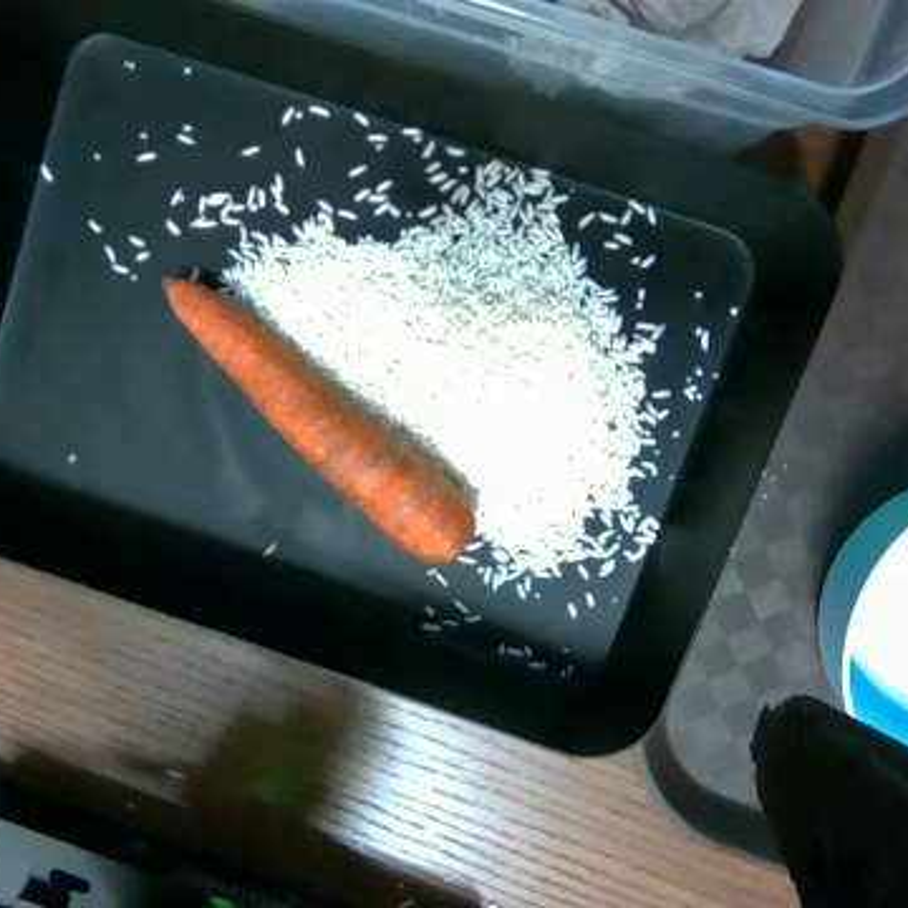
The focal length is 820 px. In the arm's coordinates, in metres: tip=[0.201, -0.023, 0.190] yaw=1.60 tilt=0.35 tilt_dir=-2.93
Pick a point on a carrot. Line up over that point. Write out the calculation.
Carrot: at (377, 467)
Spot straight below the gripper: (402, 498)
Offset right in the picture ≈ -0.009 m
Offset up in the picture ≈ 0.009 m
Picture right, in the arm's axes = (cos(yaw), sin(yaw)) = (cos(1.60), sin(1.60)) = (-0.029, 1.000)
Picture up, in the arm's axes = (-sin(yaw), cos(yaw)) = (-1.000, -0.029)
Move = offset right * picture right + offset up * picture up = -0.009 * (-0.029, 1.000) + 0.009 * (-1.000, -0.029) = (-0.009, -0.009) m
Target = tip + move = (0.201, -0.023) + (-0.009, -0.009) = (0.192, -0.032) m
Distance to move = sqrt((-0.009)^2 + (-0.009)^2) = 0.013 m
Lined up before the move (within 0.02 m)? 0.013 < 0.02, so yes
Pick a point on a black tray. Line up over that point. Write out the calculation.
Black tray: at (107, 518)
Spot straight below the gripper: (402, 498)
Offset right in the picture ≈ -0.110 m
Offset up in the picture ≈ -0.015 m
Picture right, in the arm's axes = (cos(yaw), sin(yaw)) = (cos(1.60), sin(1.60)) = (-0.029, 1.000)
Picture up, in the arm's axes = (-sin(yaw), cos(yaw)) = (-1.000, -0.029)
Move = offset right * picture right + offset up * picture up = -0.110 * (-0.029, 1.000) + (-0.015) * (-1.000, -0.029) = (0.018, -0.110) m
Target = tip + move = (0.201, -0.023) + (0.018, -0.110) = (0.219, -0.133) m
Distance to move = sqrt(0.018^2 + (-0.110)^2) = 0.111 m
Lined up before the move (within 0.02 m)? 0.111 >= 0.02, so no
